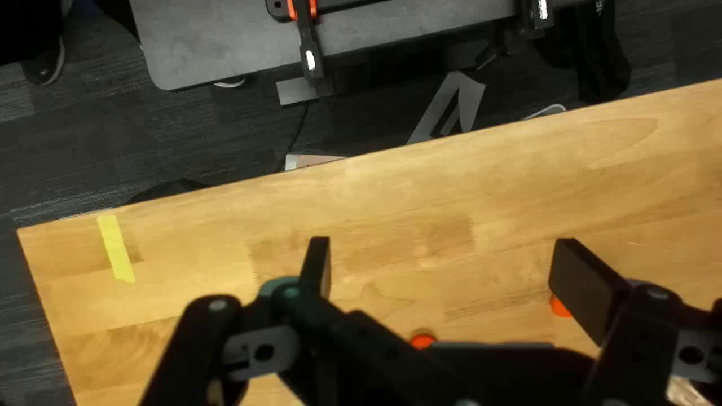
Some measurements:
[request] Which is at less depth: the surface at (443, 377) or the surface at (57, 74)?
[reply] Looks like the surface at (443, 377).
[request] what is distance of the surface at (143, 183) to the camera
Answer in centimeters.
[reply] 130 cm or so.
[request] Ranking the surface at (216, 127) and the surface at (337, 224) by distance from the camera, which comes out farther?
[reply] The surface at (216, 127), I'd say.
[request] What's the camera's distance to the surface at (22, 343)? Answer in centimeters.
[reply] Its depth is about 138 cm.
